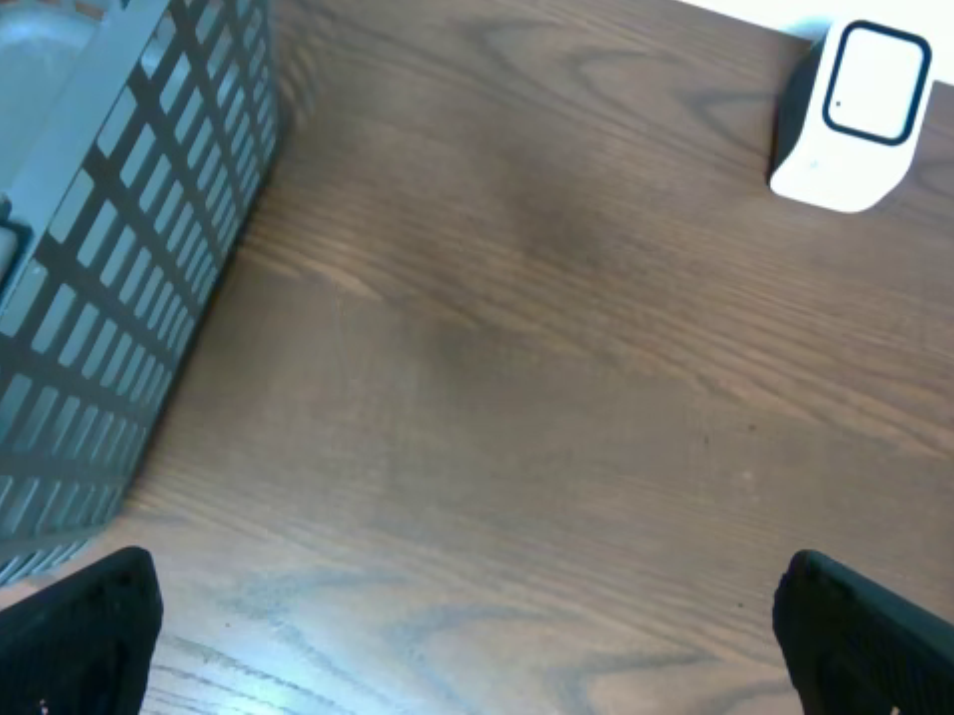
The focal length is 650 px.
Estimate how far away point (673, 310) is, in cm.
50.1
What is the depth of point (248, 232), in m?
0.482
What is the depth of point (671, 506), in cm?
46.2
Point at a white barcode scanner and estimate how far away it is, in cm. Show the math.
Position in the image: (855, 96)
Edges: (783, 97), (916, 133)
Size in the image = √((916 − 783)² + (133 − 97)²) = 138 px
Physical size ≈ 10.1 cm
Depth = focal length × physical size ÷ size in the image = 650 × 10.1 ÷ 138 = 47.6 cm
